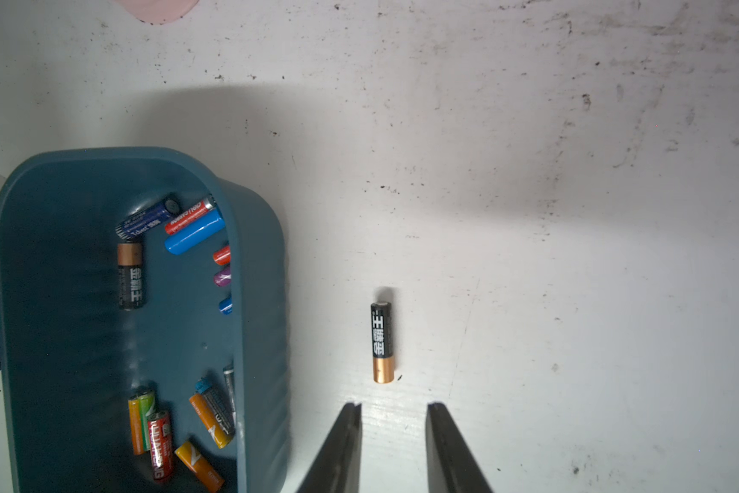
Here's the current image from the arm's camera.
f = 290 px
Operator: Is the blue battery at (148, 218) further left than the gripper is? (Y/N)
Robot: Y
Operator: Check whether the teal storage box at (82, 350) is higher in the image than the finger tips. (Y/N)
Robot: Y
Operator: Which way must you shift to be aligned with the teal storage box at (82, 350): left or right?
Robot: Left
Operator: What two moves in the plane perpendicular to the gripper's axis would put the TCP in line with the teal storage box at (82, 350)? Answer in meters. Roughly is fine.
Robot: Left 0.22 m, down 0.06 m
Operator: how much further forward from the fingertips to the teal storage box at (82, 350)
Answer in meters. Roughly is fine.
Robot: Around 0.09 m
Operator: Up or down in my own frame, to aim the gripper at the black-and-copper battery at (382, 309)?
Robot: Down
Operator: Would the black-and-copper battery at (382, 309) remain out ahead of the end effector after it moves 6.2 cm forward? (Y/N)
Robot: Y
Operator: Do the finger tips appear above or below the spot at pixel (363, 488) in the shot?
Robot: Above
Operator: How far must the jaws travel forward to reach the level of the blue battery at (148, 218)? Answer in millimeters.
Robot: Around 132 mm
